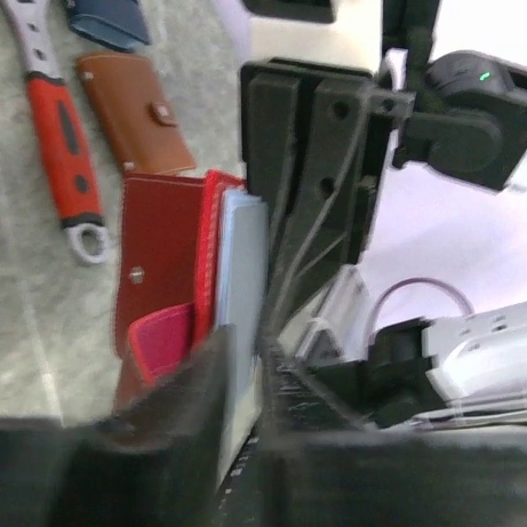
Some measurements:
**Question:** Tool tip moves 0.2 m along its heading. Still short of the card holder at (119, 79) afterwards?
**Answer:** Yes.

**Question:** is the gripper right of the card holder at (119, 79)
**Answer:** Yes.

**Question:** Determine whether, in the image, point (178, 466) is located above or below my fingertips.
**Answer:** Below.

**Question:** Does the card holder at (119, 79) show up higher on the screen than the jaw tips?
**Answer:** Yes.

